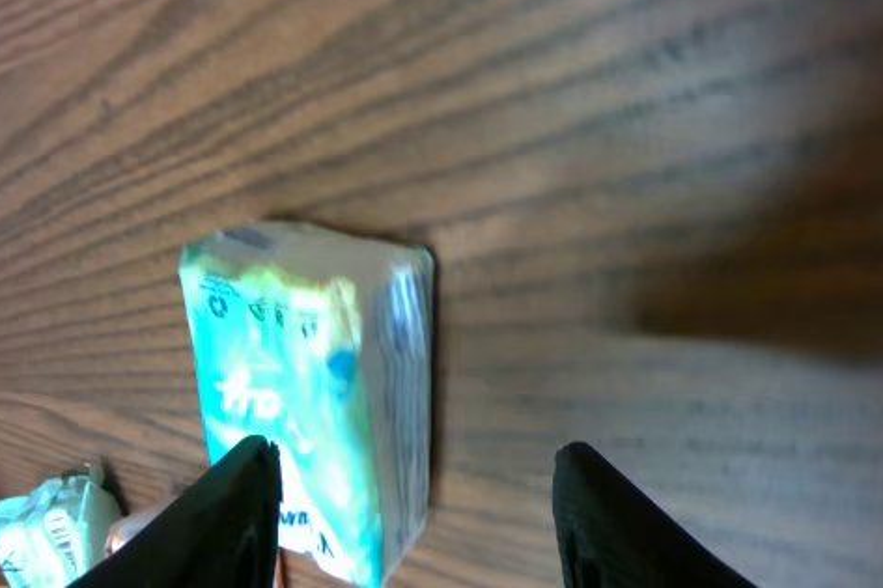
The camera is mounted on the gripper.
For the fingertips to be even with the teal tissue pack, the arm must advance 25 mm.
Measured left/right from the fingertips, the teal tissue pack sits 25 mm to the left.
